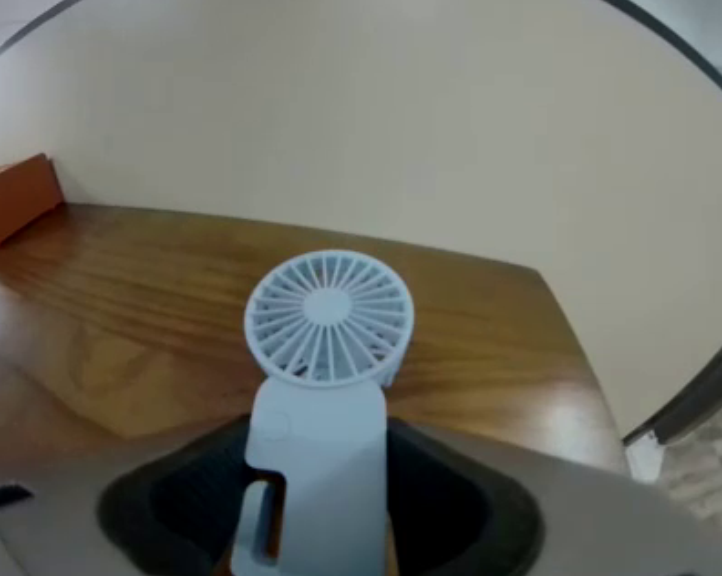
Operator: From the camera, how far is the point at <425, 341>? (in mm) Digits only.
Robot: 176
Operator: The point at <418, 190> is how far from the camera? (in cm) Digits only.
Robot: 23.3
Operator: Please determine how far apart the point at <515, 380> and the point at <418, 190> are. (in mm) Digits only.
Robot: 165
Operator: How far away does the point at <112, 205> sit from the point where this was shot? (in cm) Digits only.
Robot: 25.9
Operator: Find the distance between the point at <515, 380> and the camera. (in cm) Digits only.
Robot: 16.2
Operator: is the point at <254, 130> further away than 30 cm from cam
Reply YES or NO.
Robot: NO
